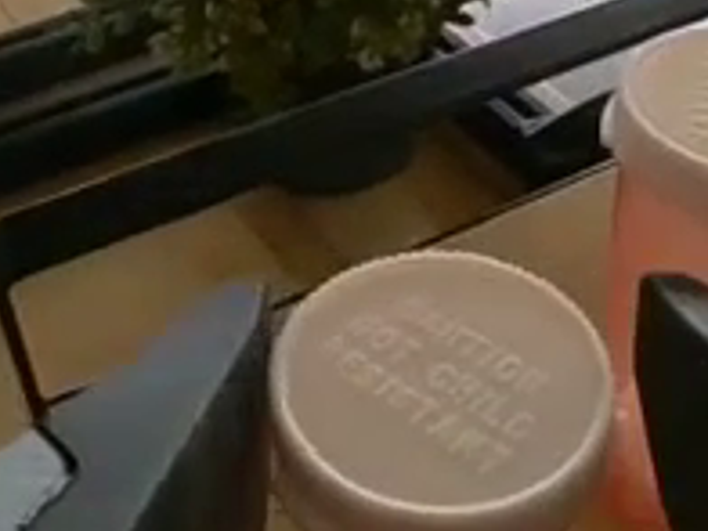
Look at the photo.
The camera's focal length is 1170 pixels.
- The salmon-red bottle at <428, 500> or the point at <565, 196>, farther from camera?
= point at <565, 196>
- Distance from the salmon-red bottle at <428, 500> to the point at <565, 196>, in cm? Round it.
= 11
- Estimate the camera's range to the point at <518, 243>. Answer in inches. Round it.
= 7
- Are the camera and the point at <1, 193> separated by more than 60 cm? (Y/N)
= N
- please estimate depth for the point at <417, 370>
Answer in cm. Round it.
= 10
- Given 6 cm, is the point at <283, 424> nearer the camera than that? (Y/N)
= N
